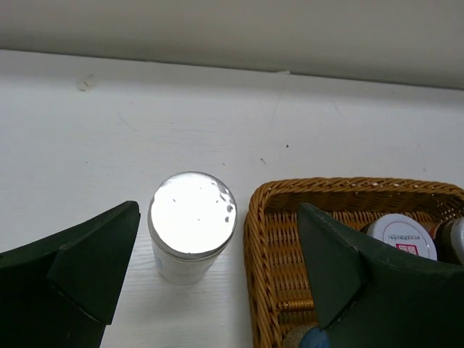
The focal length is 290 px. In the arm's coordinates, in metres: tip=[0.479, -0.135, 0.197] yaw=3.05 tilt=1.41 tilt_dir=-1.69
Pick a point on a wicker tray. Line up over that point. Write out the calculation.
Wicker tray: pixel (357, 201)
Where the gripper would land: (206, 229)
Gap right in the image ~ 0.199 m
Gap up in the image ~ 0.090 m
Image right, in the arm's axes = (cos(yaw), sin(yaw)) = (cos(3.05), sin(3.05)) = (-0.996, 0.091)
Image up, in the arm's axes = (-sin(yaw), cos(yaw)) = (-0.091, -0.996)
Move = gap right * image right + gap up * image up = 0.199 * (-0.996, 0.091) + 0.090 * (-0.091, -0.996) = (-0.206, -0.072) m
Target = tip + move = (0.479, -0.135) + (-0.206, -0.072) = (0.273, -0.207) m
Length of the move = sqrt((-0.206)**2 + (-0.072)**2) = 0.218 m
Lined up before the move (within 0.02 m)? 0.218 >= 0.02, so no
